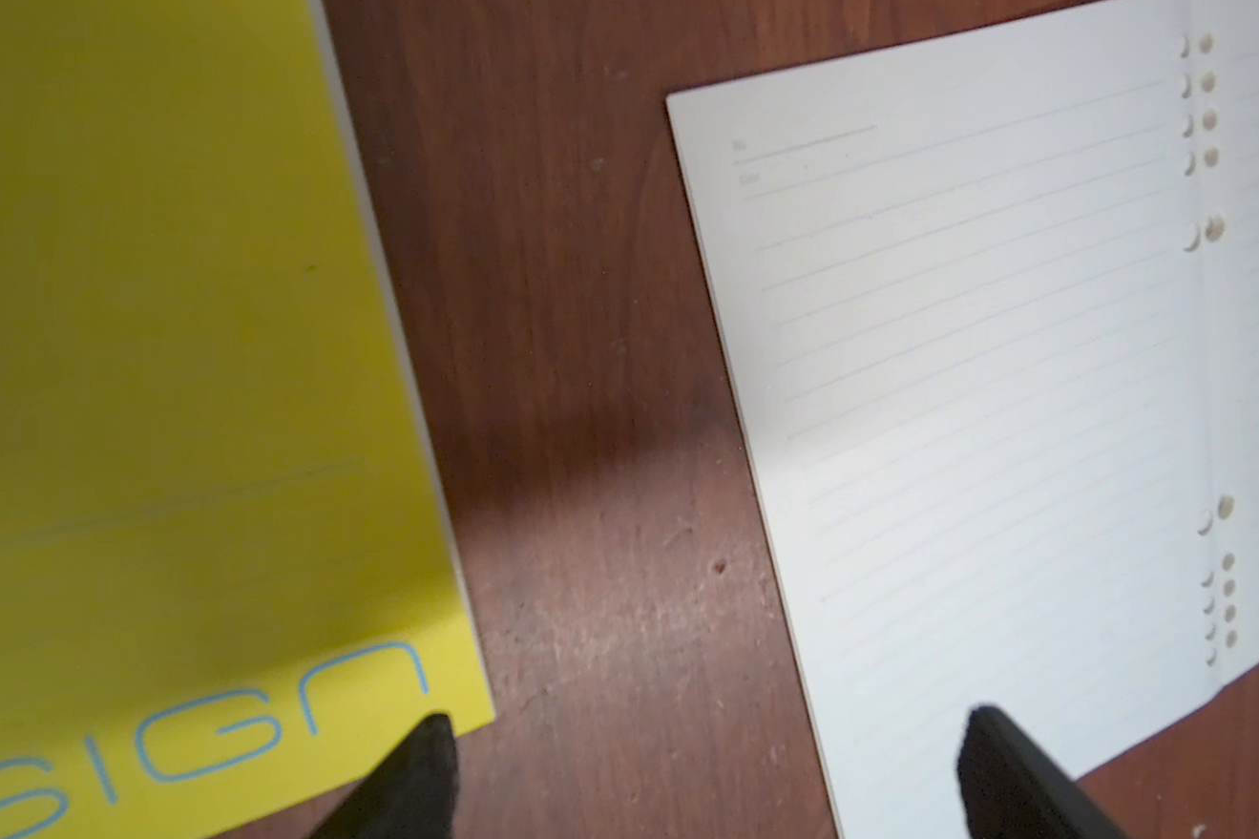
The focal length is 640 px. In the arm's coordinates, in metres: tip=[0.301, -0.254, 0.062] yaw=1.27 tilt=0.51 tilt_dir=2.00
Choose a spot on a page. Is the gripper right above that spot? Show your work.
Page: at (944, 197)
Going straight down, the gripper lands at: (636, 580)
Gap right in the picture: about 0.076 m
Gap up in the picture: about 0.078 m
Picture right, in the arm's axes = (cos(yaw), sin(yaw)) = (cos(1.27), sin(1.27)) = (0.296, 0.955)
Picture up, in the arm's axes = (-sin(yaw), cos(yaw)) = (-0.955, 0.296)
Move = gap right * picture right + gap up * picture up = 0.076 * (0.296, 0.955) + 0.078 * (-0.955, 0.296) = (-0.052, 0.096) m
New position = tip + move = (0.301, -0.254) + (-0.052, 0.096) = (0.249, -0.158) m
Length of the move = sqrt((-0.052)^2 + 0.096^2) = 0.109 m
Lined up (within 0.02 m)? 0.109 >= 0.02, so no
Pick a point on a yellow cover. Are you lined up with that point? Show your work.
Yellow cover: at (142, 618)
Going straight down, the gripper lands at: (636, 580)
Gap right in the picture: about -0.083 m
Gap up in the picture: about 0.009 m, ignoring height (the point only appears below the landing spot because of the viewpoint)
Picture right, in the arm's axes = (cos(yaw), sin(yaw)) = (cos(1.27), sin(1.27)) = (0.296, 0.955)
Picture up, in the arm's axes = (-sin(yaw), cos(yaw)) = (-0.955, 0.296)
Move = gap right * picture right + gap up * picture up = -0.083 * (0.296, 0.955) + 0.009 * (-0.955, 0.296) = (-0.033, -0.077) m
New position = tip + move = (0.301, -0.254) + (-0.033, -0.077) = (0.268, -0.331) m
Length of the move = sqrt((-0.033)^2 + (-0.077)^2) = 0.084 m
Lined up (within 0.02 m)? 0.084 >= 0.02, so no
